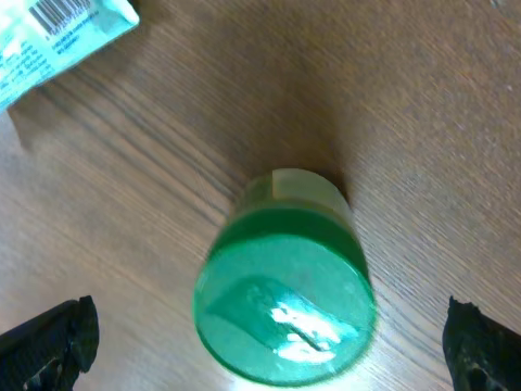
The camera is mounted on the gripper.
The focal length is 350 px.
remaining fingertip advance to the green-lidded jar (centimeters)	2
